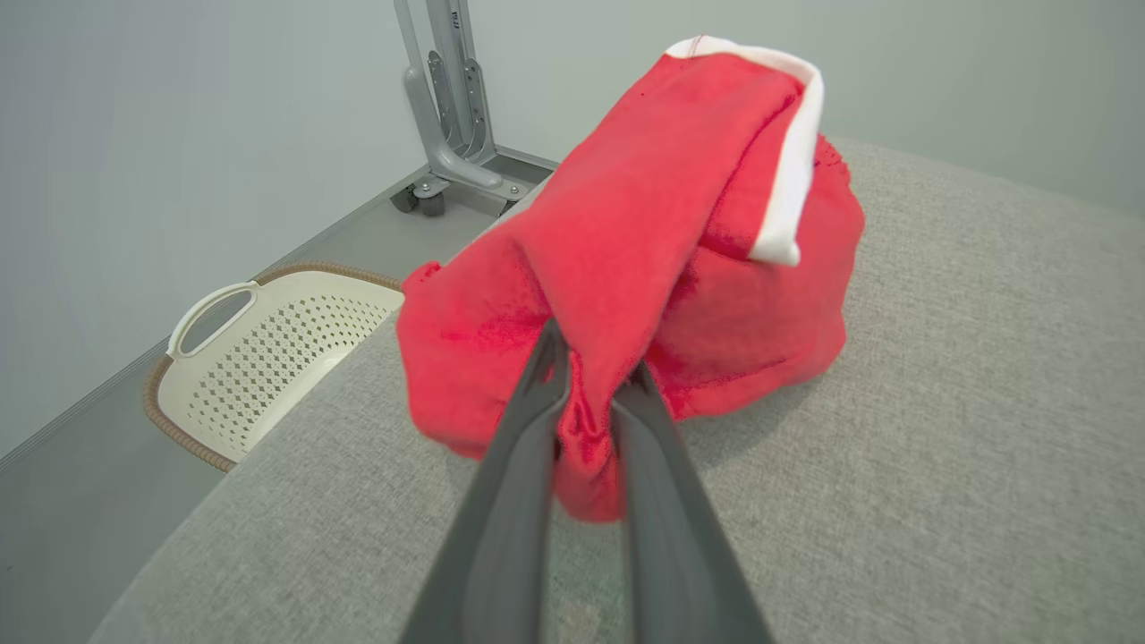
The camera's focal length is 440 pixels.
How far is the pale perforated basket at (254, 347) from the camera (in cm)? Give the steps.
Physical size ≈ 26.9 cm
Opposite edges: (166, 432), (338, 266)
Size in pixels = √((338 - 166)² + (432 - 266)²) = 239 px
Distance from the camera = focal length × physical size / size in pixels = 440 × 26.9 / 239 = 49.5 cm
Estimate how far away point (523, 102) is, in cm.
80.5
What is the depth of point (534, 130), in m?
0.83
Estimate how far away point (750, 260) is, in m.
0.10
